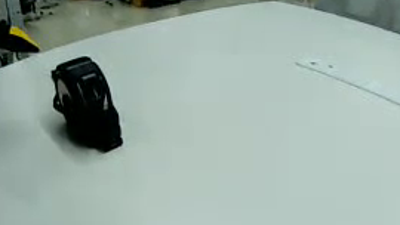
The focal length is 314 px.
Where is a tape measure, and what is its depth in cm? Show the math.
Position in the image: (85, 104)
Edges: (69, 60), (99, 149)
Span in pixels = √((99 - 69)² + (149 - 60)²) = 94 px
True span ≈ 10.3 cm
Depth = focal length × true span / span in pixels = 314 × 10.3 / 94 = 34.4 cm
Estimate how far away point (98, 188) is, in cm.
28.5
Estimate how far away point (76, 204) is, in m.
0.268
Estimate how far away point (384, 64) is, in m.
0.557
